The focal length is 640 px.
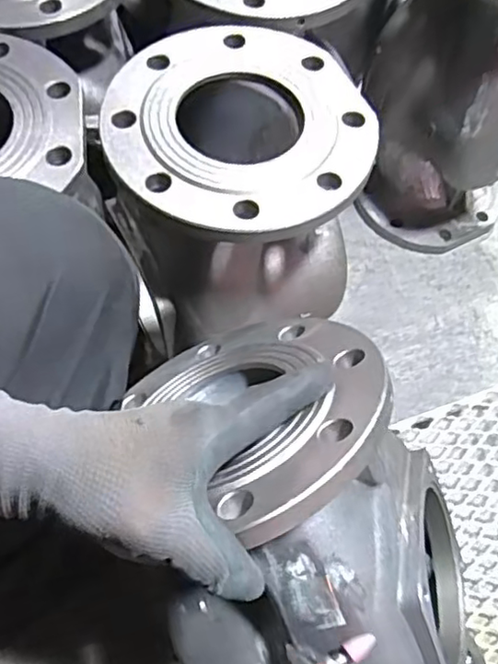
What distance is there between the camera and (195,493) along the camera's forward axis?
0.986 feet

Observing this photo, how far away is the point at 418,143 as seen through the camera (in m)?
0.856

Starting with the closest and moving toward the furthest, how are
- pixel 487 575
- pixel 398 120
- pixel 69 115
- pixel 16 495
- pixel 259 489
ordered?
pixel 16 495 < pixel 259 489 < pixel 69 115 < pixel 487 575 < pixel 398 120

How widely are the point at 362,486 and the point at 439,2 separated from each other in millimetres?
574

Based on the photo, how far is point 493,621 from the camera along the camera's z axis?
67.1cm

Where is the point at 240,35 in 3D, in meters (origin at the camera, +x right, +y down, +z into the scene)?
(-0.007, -0.243, 0.576)

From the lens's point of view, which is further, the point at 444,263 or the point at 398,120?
the point at 444,263

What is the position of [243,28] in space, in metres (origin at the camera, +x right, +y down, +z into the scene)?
(-0.005, -0.249, 0.578)

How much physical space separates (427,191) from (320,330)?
0.542 metres

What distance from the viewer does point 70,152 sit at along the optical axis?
0.503 metres

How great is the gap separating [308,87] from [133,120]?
0.480ft

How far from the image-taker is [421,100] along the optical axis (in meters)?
0.794

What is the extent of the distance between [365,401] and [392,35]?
557 mm

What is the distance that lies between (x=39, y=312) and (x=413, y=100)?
60.9 centimetres

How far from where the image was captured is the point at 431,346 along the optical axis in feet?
2.804

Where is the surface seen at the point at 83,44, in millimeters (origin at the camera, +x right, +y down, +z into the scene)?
(-164, -279, 678)

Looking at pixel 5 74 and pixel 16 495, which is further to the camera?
pixel 5 74

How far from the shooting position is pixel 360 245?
928 mm

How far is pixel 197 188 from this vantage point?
493mm

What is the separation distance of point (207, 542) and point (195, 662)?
0.194 meters

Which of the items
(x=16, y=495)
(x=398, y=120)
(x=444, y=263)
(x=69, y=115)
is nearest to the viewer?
(x=16, y=495)

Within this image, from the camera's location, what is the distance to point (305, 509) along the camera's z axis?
1.055ft

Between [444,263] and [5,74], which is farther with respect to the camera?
[444,263]
